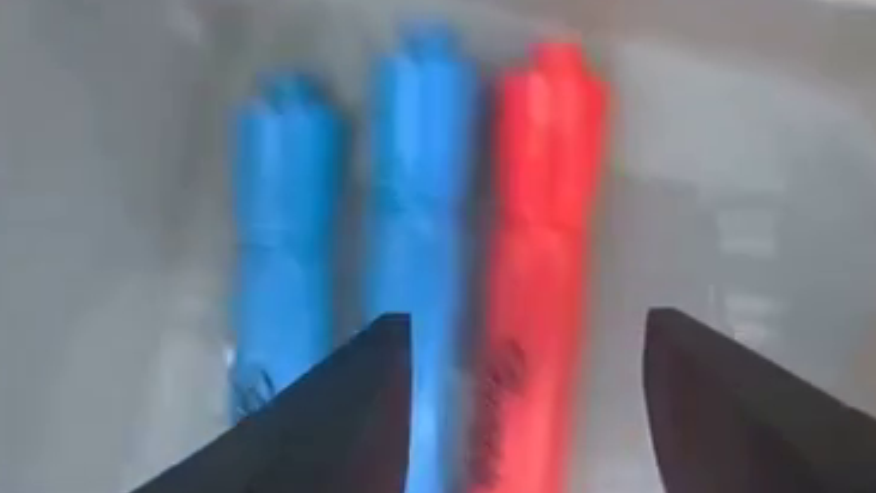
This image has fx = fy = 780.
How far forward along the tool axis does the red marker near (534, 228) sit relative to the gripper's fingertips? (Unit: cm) 1.9cm
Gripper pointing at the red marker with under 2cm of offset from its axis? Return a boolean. true
